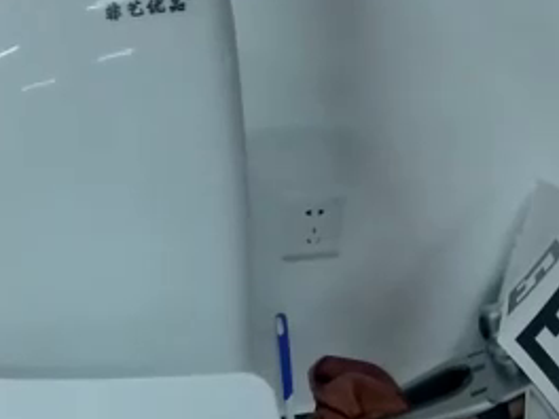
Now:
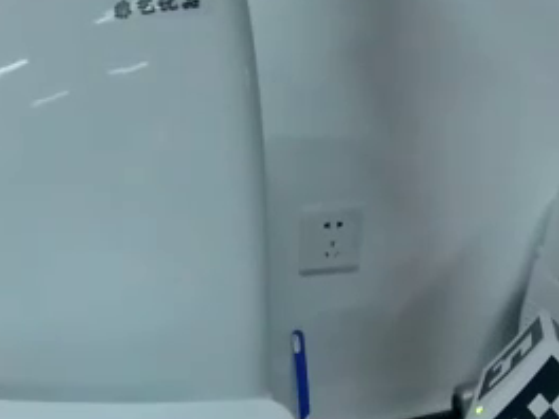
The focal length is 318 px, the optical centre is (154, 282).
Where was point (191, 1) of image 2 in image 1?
[178, 4]
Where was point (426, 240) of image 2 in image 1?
[404, 227]
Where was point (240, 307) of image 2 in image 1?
[222, 291]
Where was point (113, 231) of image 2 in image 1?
[103, 221]
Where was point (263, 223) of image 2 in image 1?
[243, 212]
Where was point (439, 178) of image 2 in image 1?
[417, 168]
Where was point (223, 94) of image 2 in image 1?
[205, 92]
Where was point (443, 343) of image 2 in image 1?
[421, 326]
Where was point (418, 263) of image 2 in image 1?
[396, 249]
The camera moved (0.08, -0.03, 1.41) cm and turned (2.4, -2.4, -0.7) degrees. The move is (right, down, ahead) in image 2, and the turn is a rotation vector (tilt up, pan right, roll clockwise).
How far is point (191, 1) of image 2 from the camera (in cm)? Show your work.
Match in image 1: (178, 4)
Lens distortion: too large to triangulate
Depth by eye ≈ 13.3 cm
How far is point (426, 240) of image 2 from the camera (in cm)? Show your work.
Match in image 1: (404, 227)
Lens distortion: too large to triangulate
Depth by eye ≈ 36.8 cm
